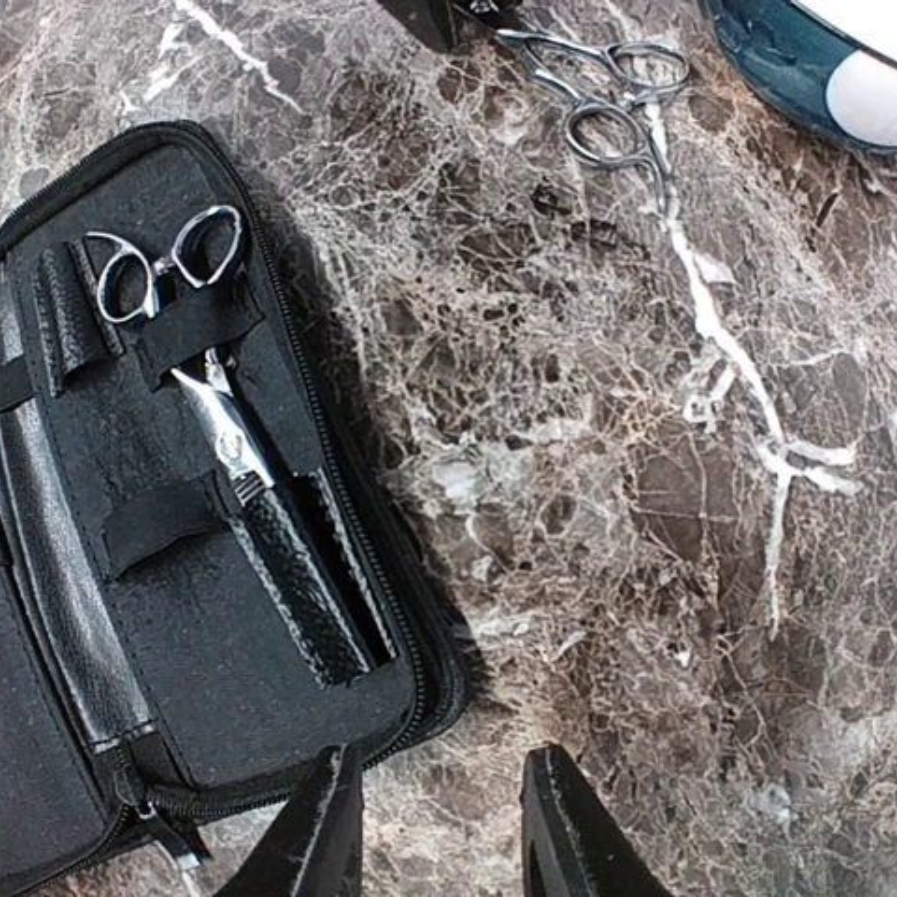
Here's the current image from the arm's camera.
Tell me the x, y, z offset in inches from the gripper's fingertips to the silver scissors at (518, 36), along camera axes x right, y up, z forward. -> [1.1, 7.7, 3.8]
